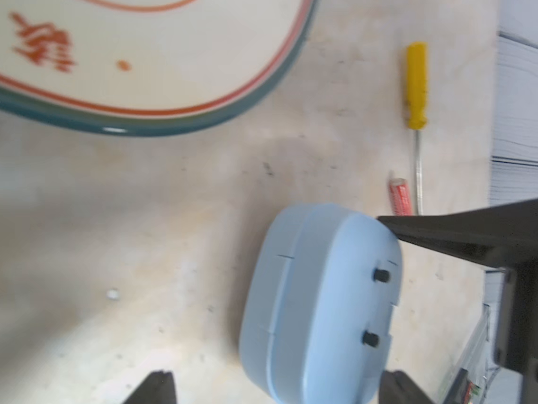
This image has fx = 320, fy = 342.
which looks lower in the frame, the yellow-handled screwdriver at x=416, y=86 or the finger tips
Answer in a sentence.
In the frame, the finger tips appear lower than the yellow-handled screwdriver at x=416, y=86.
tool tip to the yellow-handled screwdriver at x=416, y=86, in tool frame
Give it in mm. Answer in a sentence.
Shift 126 millimeters right, 46 millimeters up and 220 millimeters forward.
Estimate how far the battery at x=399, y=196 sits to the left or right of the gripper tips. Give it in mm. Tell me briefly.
111 millimeters right, more or less.
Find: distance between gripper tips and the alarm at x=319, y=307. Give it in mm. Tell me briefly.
approx 39 millimeters
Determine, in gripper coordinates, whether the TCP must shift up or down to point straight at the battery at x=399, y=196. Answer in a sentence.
In the gripper frame, pointing straight at the battery at x=399, y=196 requires the gripper to move down.
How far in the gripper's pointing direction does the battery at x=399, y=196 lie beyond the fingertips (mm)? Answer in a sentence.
I'd say 177 millimeters.
